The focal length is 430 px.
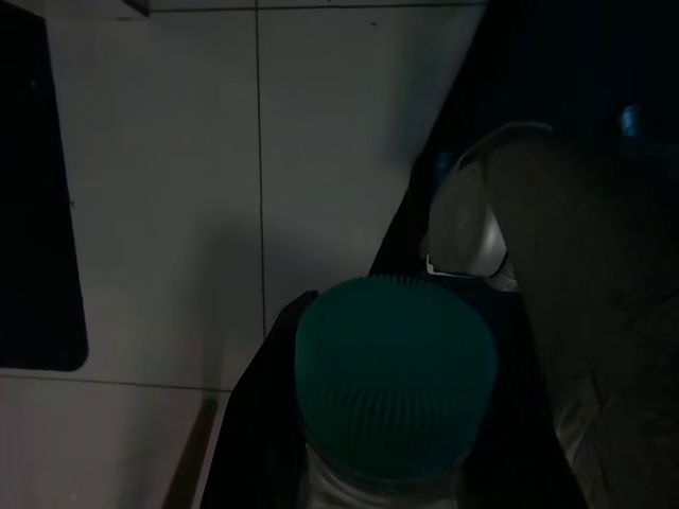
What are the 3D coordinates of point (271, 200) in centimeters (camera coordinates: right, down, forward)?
(-11.5, -7.8, 64.8)

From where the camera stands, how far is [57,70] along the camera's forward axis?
2.044 feet

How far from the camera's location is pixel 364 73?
0.589 meters

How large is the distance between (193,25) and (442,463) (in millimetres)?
675

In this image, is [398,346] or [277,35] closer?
[398,346]

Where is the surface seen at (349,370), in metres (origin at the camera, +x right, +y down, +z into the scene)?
(0.000, 0.017, 0.063)

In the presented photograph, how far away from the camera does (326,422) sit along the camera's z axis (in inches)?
2.43

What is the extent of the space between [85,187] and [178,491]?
471 millimetres

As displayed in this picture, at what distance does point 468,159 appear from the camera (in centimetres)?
31.6

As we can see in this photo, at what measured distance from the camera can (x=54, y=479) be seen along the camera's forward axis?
0.821 meters

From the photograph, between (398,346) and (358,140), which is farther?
(358,140)

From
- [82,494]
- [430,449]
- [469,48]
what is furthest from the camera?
[82,494]

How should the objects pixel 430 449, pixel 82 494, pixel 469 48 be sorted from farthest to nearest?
pixel 82 494 > pixel 469 48 > pixel 430 449

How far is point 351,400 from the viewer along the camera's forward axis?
0.061 meters

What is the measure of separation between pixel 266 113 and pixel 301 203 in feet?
0.449

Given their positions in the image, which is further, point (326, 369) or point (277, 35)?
point (277, 35)

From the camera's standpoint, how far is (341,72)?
1.942ft

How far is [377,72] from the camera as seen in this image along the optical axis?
587 mm

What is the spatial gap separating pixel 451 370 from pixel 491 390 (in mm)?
10

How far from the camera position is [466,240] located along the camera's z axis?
30.3 centimetres

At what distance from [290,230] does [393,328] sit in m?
0.598

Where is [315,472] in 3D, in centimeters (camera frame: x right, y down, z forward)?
(-0.5, 3.5, 6.7)

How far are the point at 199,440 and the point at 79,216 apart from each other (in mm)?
405
